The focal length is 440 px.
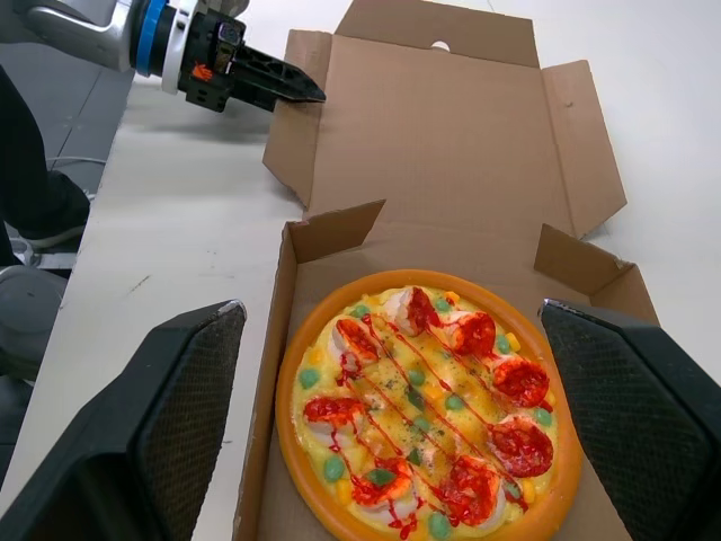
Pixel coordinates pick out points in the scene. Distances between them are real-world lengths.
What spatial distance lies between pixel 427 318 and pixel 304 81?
0.22 metres

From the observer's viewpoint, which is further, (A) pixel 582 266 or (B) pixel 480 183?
(B) pixel 480 183

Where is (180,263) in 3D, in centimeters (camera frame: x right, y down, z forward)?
(-12.2, -0.5, 29.8)

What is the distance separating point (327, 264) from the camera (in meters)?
0.31

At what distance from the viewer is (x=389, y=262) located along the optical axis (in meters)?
0.31

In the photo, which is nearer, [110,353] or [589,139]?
[110,353]

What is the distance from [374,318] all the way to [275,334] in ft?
0.20

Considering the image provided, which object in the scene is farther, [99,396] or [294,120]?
[294,120]

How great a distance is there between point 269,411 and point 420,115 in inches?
11.38

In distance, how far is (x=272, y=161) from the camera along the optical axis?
0.33 meters

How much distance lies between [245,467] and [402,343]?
0.362ft

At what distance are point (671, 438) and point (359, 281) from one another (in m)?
0.23

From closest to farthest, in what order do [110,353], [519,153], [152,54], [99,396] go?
[99,396]
[110,353]
[152,54]
[519,153]

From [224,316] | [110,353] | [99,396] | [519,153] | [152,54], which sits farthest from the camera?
[519,153]

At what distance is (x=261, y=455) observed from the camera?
222 millimetres

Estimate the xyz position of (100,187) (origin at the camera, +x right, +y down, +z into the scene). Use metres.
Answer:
(-0.192, -0.061, 0.324)

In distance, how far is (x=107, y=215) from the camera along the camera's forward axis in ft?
1.02

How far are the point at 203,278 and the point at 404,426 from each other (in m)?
0.16

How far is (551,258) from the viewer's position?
0.31m

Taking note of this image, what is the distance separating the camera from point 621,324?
0.251ft

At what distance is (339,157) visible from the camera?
359mm

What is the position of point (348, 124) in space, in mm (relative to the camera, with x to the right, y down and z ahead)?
(-11, -126, 381)

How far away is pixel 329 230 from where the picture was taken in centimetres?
29.4
